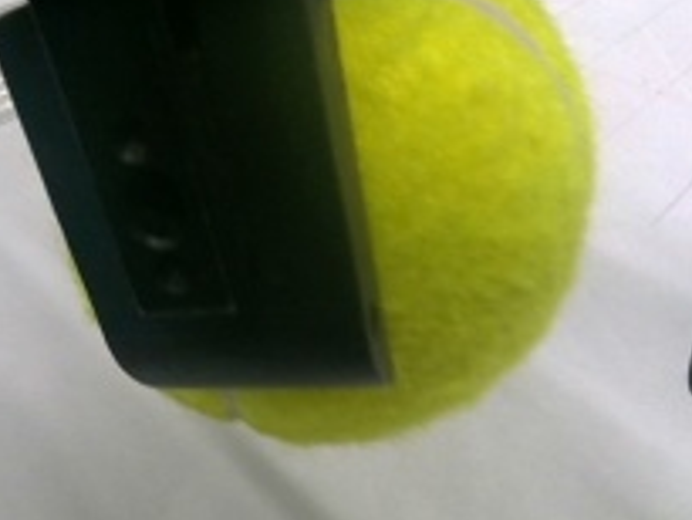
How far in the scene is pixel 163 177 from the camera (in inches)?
1.55

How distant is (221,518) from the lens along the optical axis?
0.15 m

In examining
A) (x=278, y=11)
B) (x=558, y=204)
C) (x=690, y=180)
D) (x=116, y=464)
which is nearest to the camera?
(x=278, y=11)

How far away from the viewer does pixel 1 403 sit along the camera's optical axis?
0.16m

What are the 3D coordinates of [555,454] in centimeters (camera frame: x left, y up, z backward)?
(-4.3, -4.0, -16.0)

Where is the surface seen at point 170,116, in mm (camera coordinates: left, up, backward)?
(9, 7, -37)

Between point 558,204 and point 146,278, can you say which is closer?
point 146,278

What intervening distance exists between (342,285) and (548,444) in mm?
130

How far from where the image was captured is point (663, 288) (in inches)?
7.76

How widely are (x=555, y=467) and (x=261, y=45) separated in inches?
5.51

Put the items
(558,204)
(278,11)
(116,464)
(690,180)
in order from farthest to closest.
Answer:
(690,180) → (116,464) → (558,204) → (278,11)

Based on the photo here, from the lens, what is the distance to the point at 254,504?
0.486ft

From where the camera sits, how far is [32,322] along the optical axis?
0.593 ft

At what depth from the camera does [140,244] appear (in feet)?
0.14

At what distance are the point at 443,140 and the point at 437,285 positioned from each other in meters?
0.01

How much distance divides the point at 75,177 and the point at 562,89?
0.05 metres

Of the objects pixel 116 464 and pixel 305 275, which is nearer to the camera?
pixel 305 275

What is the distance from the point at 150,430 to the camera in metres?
0.16

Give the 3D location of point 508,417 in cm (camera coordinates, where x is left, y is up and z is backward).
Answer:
(-3.5, -3.4, -16.6)

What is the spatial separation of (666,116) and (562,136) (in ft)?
0.70

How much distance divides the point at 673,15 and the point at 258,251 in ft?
1.07

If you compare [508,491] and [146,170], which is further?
[508,491]

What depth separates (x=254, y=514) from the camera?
147 mm
